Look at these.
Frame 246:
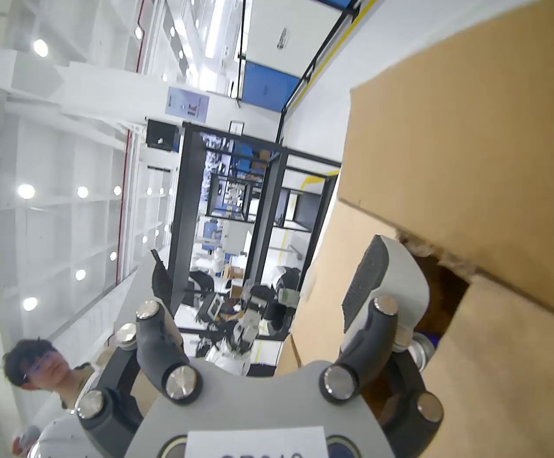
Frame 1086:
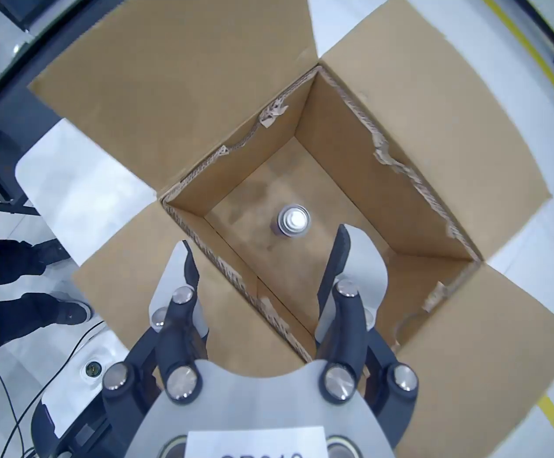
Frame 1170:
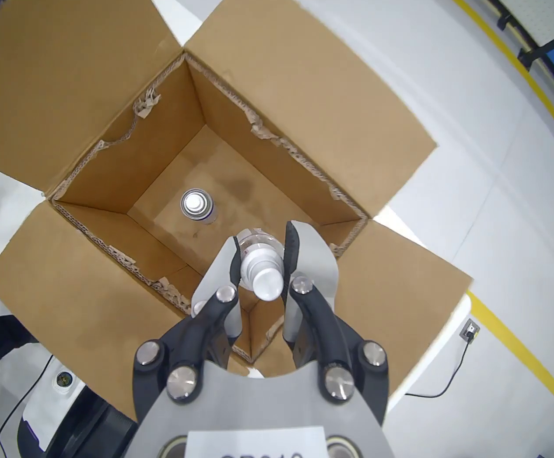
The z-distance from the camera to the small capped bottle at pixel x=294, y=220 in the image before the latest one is 11.2 inches.
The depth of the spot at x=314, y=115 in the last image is 9.8 inches.
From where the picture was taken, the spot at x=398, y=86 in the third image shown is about 46.0 inches away.
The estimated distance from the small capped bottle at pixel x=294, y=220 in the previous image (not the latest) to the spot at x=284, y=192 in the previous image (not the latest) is 4.5 inches.
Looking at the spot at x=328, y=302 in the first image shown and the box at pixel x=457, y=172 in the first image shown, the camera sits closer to the box at pixel x=457, y=172 in the first image shown.
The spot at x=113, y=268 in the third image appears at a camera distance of 8.7 inches.
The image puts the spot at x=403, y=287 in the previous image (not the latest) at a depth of 12.4 inches.
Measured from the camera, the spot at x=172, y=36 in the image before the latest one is 5.5 inches away.
